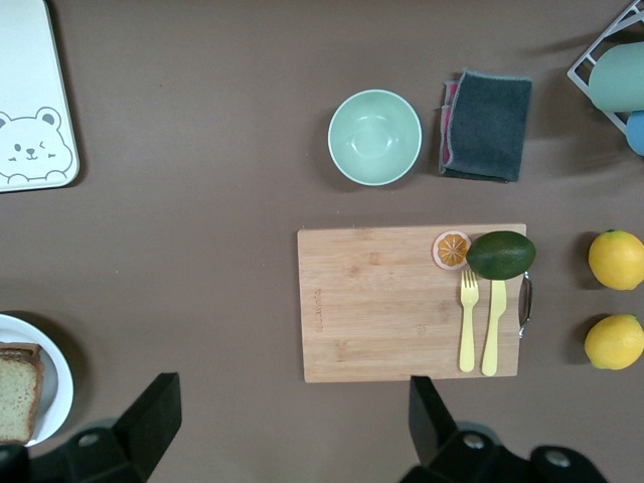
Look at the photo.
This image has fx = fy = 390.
- In the gripper's frame, what is the left/right and up/down move toward the orange slice located at x=453, y=244 (inches)?
= 8 right and 0 up
- Please estimate how far the cutting board located at x=383, y=312 lies ahead of the gripper tips along its pointing axis. Use inches. Just the number.
= 16
- How far forward, along the gripper's axis, is the orange slice located at x=453, y=244 from the tips of the jaws (inches)? Just the number.
= 16
- Does the end effector need a leftward or rightward shift to align with the cutting board located at x=383, y=312?
= right
